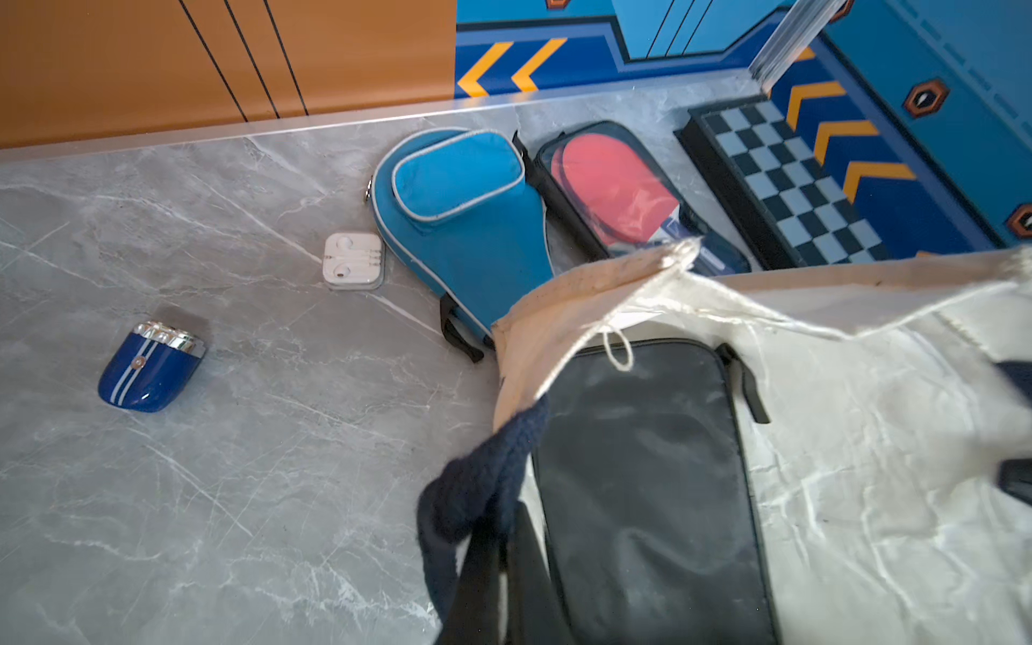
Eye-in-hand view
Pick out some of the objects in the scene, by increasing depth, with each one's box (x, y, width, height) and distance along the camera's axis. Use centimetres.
blue paddle case: [369, 128, 184, 234]; 39.0 cm
red table tennis paddle: [551, 133, 129, 112]; 45.9 cm
checkered chess board: [704, 101, 187, 165]; 49.1 cm

